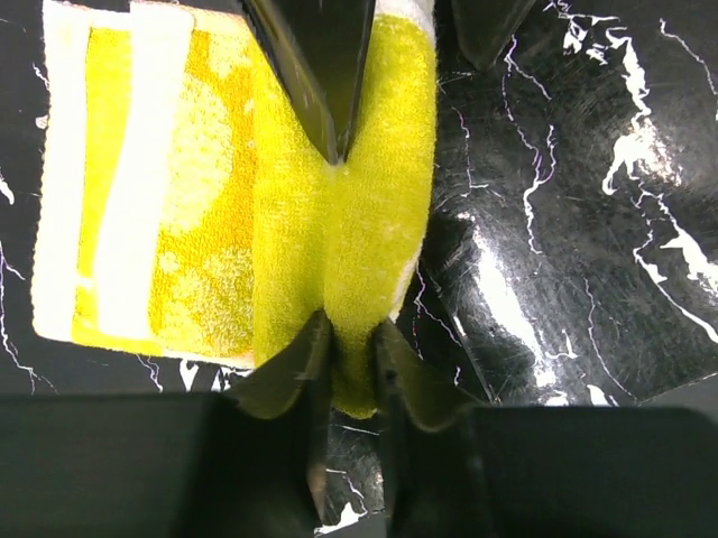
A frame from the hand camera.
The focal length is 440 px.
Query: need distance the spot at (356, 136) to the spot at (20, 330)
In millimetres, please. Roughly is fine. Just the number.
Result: 166
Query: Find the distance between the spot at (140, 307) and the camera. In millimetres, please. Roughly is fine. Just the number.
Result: 145
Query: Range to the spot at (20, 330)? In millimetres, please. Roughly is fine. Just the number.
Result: 181
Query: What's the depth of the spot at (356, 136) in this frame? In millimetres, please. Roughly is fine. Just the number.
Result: 119
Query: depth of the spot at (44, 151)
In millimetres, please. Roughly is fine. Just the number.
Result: 174
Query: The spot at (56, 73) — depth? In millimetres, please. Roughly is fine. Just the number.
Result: 157
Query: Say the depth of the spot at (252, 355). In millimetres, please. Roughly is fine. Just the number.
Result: 147
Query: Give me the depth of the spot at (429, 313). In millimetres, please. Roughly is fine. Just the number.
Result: 155
